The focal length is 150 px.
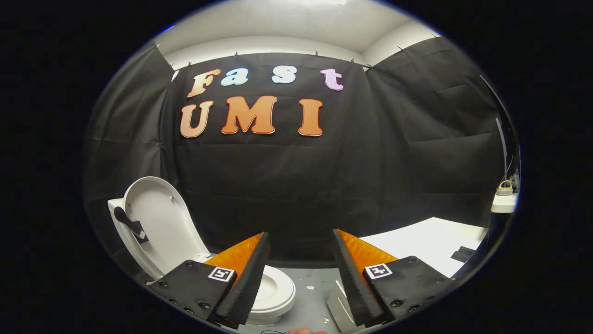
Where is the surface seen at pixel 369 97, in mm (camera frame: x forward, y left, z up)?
(1100, -610, 774)

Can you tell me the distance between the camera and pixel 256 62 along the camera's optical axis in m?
1.037

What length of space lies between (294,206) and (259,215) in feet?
0.859

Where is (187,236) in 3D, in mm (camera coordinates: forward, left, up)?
(516, 548, -349)

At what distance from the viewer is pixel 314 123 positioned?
3.524ft

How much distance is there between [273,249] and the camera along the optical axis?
3.439 ft

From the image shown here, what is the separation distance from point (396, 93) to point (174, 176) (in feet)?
6.844

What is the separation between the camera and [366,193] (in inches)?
43.30

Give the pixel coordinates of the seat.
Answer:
(275, 290)

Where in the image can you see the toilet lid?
(155, 222)

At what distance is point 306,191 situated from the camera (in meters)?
1.060

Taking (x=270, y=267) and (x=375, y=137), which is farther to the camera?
(x=375, y=137)

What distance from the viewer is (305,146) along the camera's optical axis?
1.065m

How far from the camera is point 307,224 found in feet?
3.483

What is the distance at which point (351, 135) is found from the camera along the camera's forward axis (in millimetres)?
1102

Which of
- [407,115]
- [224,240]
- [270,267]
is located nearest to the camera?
[270,267]

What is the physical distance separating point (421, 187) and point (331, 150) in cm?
75.6

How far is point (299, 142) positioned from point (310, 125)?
0.169 meters

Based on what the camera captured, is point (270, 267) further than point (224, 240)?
No
